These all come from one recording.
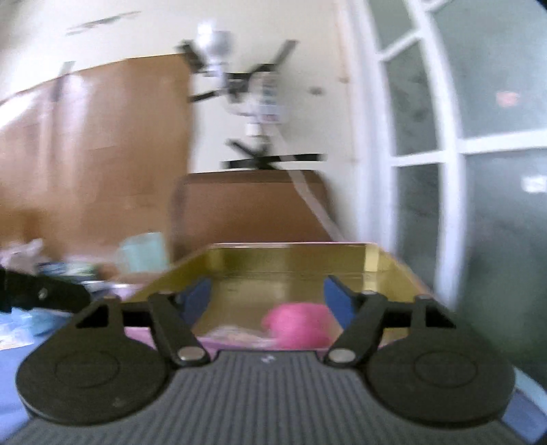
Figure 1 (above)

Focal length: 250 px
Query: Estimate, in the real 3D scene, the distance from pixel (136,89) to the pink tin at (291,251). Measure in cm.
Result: 52
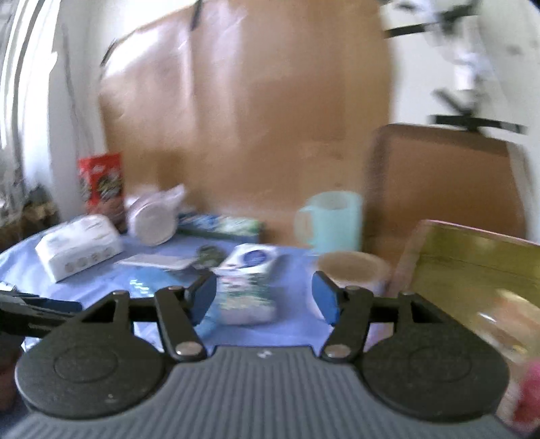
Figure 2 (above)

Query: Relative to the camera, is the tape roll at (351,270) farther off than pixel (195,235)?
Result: no
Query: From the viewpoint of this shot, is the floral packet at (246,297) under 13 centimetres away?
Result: no
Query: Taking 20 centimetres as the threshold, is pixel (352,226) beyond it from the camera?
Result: yes
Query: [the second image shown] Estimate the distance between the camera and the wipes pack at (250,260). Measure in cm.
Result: 38
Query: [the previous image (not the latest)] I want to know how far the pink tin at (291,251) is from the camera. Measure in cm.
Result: 46
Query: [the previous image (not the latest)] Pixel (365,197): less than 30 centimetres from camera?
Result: no
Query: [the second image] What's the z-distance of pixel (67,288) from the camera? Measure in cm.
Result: 30
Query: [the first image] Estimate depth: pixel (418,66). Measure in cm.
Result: 39
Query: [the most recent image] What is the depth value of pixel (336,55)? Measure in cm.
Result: 37
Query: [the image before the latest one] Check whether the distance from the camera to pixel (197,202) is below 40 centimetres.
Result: no
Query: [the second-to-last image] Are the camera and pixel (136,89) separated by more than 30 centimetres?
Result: yes
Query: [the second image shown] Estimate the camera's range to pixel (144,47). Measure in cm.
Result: 49
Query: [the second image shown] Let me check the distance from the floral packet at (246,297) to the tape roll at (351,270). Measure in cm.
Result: 12
